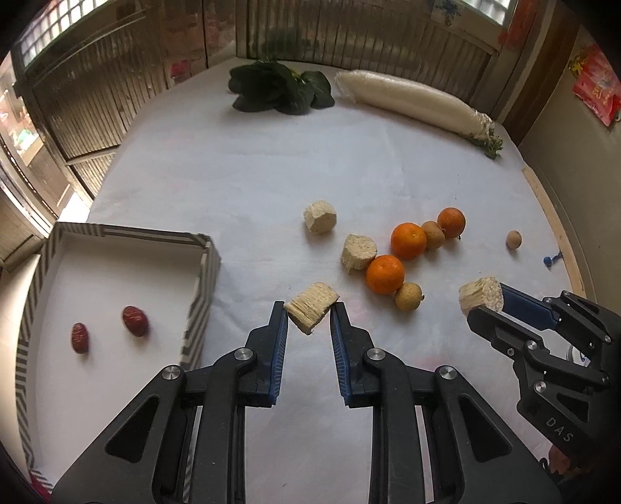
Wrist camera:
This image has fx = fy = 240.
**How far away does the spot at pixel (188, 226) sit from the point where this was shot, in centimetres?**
20.7 cm.

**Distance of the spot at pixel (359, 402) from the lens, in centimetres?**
6.6 cm.

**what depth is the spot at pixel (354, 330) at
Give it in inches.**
3.7 in.

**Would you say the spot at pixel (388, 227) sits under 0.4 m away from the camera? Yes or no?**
Yes.

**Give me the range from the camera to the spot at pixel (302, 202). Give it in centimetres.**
23.1 cm.

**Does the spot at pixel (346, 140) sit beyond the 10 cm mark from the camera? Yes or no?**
Yes.

